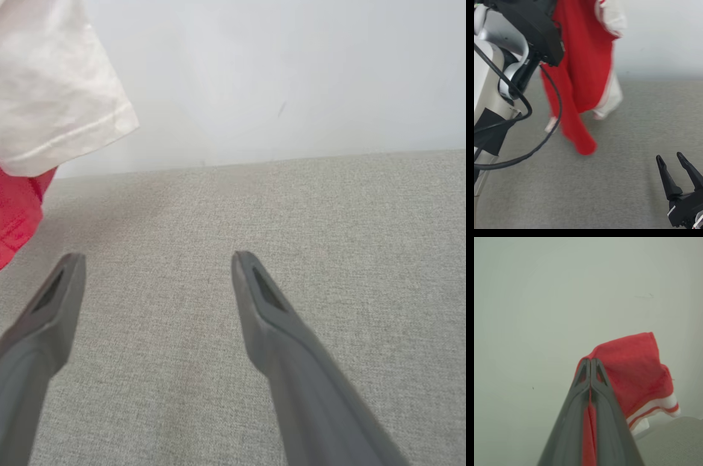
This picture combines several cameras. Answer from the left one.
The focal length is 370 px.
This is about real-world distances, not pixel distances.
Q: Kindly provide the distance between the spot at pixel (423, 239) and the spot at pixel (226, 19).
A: ~13 inches
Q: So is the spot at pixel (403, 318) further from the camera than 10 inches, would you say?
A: no
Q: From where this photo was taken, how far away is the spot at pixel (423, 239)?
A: ~10 inches
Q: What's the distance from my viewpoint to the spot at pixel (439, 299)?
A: ~8 inches
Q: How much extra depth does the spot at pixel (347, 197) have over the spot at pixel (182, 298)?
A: ~3 inches
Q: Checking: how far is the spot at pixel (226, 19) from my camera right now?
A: ~17 inches
